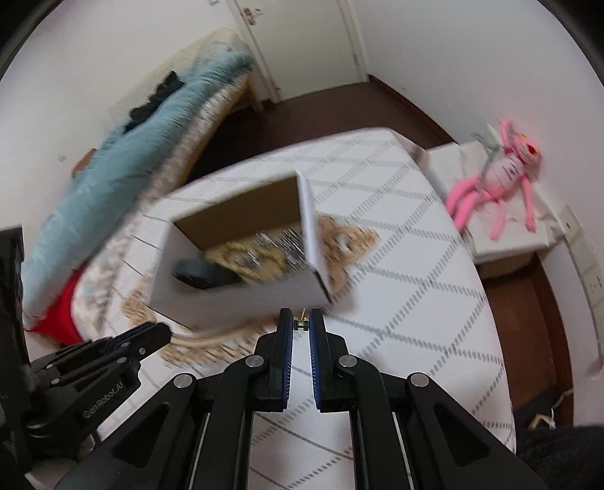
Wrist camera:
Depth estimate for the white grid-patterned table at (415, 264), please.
about 0.208 m
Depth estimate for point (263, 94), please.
about 1.744 m
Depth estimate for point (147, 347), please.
about 0.129 m
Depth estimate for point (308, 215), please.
about 0.187 m
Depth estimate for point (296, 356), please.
about 0.196 m
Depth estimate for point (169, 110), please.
about 0.670 m
